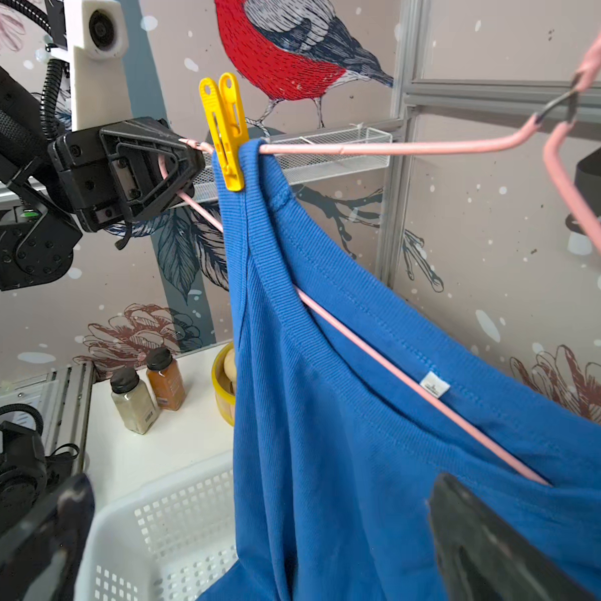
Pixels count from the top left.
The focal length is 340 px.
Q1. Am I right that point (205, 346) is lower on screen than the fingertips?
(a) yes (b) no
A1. (b) no

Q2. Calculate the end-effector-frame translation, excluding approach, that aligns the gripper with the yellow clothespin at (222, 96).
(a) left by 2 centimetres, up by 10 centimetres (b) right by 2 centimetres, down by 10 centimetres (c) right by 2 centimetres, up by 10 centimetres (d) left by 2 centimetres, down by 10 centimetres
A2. (a) left by 2 centimetres, up by 10 centimetres

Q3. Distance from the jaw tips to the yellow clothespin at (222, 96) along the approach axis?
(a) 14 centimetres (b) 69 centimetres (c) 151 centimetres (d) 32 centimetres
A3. (a) 14 centimetres

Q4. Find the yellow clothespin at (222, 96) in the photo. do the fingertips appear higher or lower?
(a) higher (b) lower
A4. (b) lower

